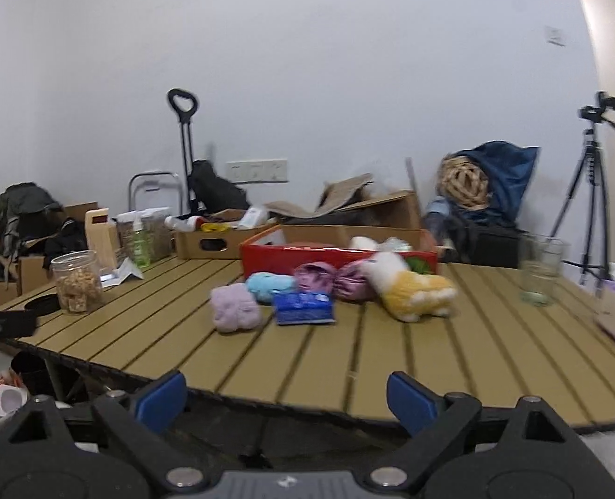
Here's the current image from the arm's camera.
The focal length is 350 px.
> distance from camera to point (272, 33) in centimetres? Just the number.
121.1
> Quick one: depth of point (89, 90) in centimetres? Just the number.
138.1
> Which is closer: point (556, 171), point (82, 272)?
point (82, 272)
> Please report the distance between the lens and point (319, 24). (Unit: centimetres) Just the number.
117.3
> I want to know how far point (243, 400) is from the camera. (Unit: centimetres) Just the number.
28.0
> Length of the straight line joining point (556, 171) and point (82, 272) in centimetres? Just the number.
154.3
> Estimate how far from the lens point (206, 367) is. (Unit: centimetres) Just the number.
32.8
